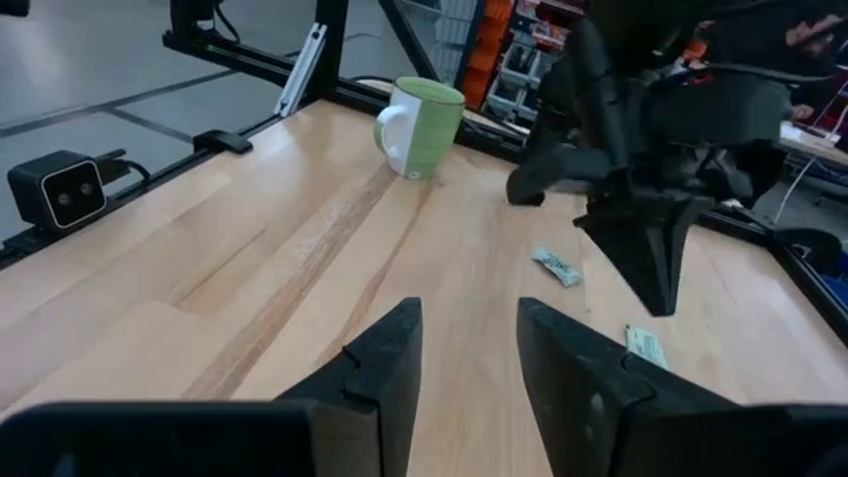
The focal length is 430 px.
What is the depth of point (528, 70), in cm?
236.7
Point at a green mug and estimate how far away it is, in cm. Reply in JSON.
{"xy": [416, 127], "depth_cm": 48.0}
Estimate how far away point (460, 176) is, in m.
0.572
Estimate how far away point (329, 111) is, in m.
0.645
